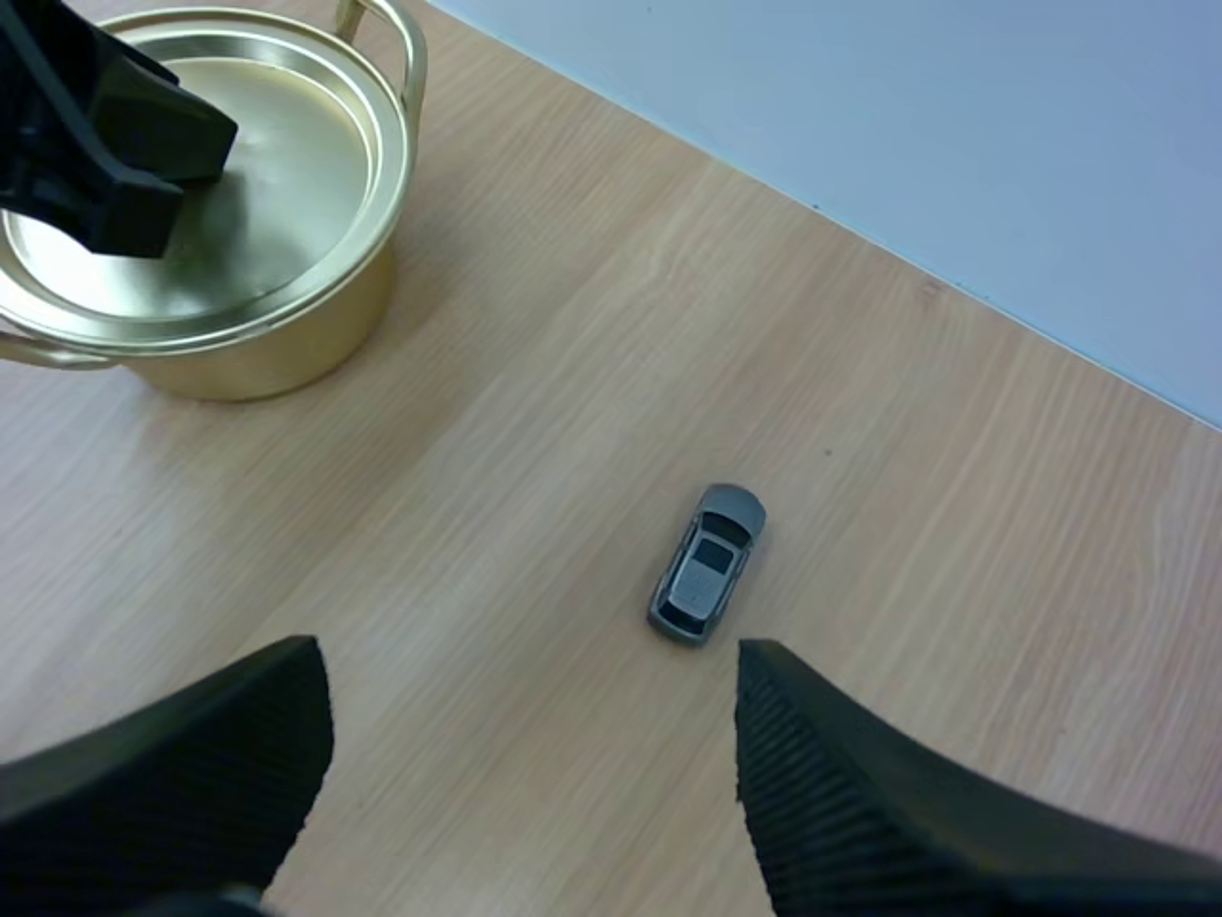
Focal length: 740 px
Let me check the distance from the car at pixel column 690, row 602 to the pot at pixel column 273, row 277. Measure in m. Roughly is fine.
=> Around 0.19 m.
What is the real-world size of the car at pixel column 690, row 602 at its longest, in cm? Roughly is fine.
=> It's about 7 cm long.
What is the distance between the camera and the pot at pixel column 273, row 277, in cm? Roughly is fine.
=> That's 27 cm.
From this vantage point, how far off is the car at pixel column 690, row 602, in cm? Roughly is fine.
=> It's about 27 cm away.
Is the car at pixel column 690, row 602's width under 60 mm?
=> yes
